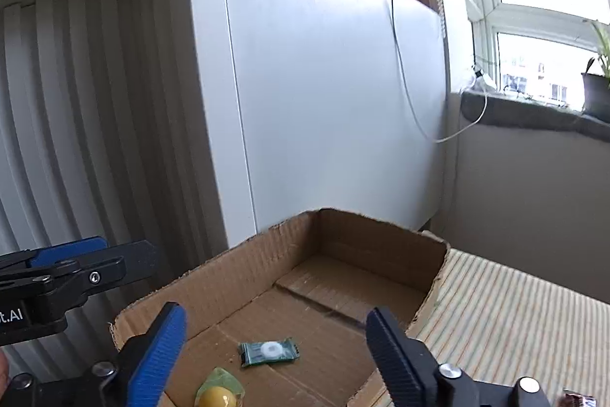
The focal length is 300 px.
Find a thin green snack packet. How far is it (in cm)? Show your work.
Location: (267, 350)
Endpoints: (240, 355), (297, 348)
Size in the image = √((297 - 240)² + (355 - 348)²) = 57 px
Real size ≈ 4.7 cm
Distance from the camera = focal length · real size / size in the image = 300 · 4.7 / 57 = 24.7 cm
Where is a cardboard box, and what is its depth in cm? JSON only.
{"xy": [308, 279], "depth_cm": 32.2}
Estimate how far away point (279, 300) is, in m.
0.302
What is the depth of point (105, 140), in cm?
29.7
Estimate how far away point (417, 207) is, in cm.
62.3
